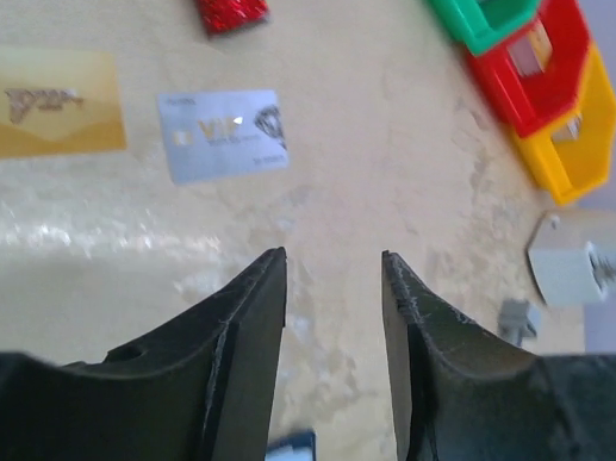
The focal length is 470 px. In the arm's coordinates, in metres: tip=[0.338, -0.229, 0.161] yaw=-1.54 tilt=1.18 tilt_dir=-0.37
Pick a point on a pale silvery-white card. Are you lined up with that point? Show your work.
Pale silvery-white card: at (219, 135)
Where the gripper would land if lowered vertically: (151, 262)
Offset right in the picture ≈ 0.036 m
Offset up in the picture ≈ 0.079 m
Picture right, in the arm's axes = (cos(yaw), sin(yaw)) = (cos(-1.54), sin(-1.54)) = (0.031, -1.000)
Picture up, in the arm's axes = (-sin(yaw), cos(yaw)) = (1.000, 0.031)
Move = offset right · picture right + offset up · picture up = 0.036 · (0.031, -1.000) + 0.079 · (1.000, 0.031) = (0.080, -0.034) m
Goal = tip + move = (0.338, -0.229) + (0.080, -0.034) = (0.418, -0.263) m
Distance to move = √(0.080² + (-0.034)²) = 0.087 m
Lined up (within 0.02 m)? 0.087 ≥ 0.02, so no
